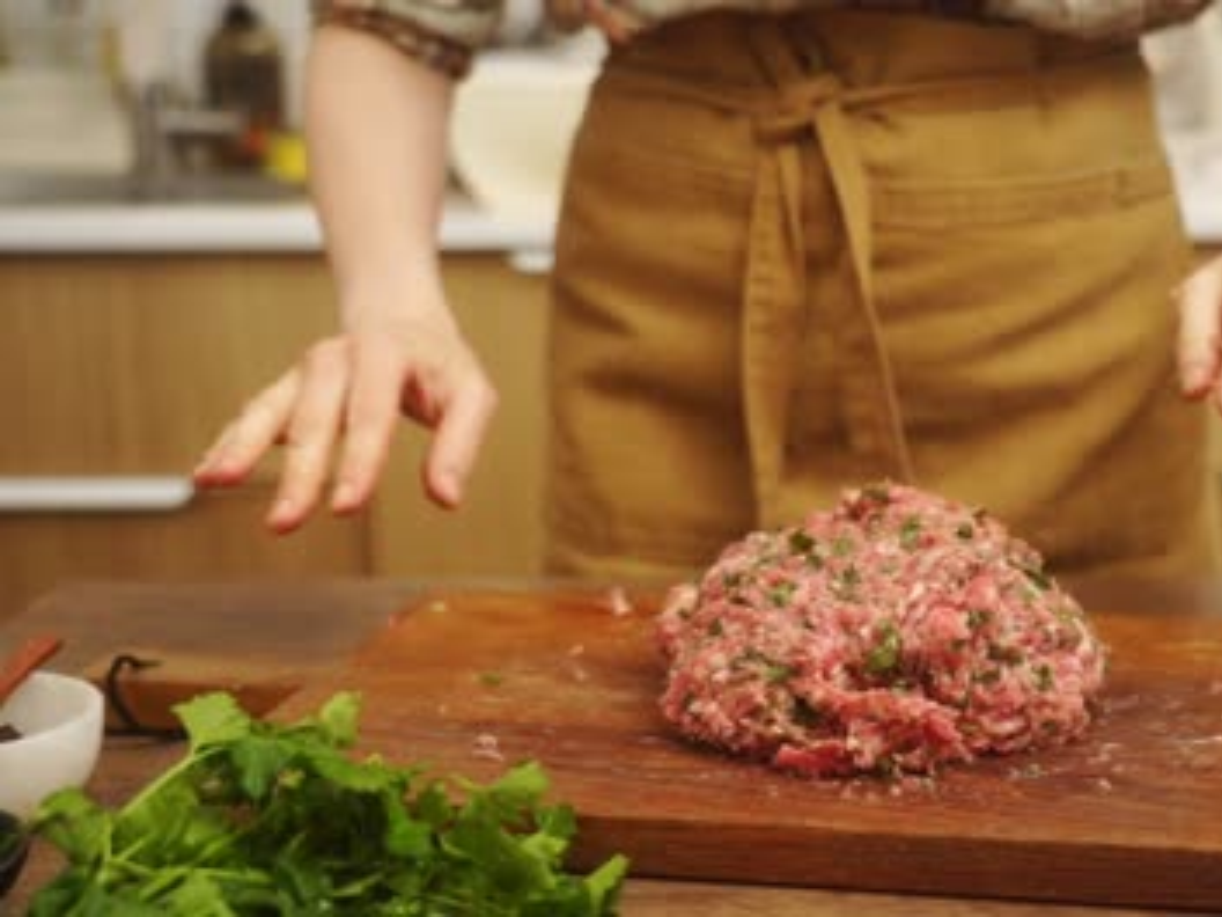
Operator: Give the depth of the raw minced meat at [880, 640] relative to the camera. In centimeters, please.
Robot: 174.5 cm
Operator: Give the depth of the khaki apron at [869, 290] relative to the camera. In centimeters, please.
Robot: 209.4 cm
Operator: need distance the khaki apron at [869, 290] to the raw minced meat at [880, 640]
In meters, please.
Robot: 0.394 m
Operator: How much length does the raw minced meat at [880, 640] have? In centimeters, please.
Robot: 20.7 cm
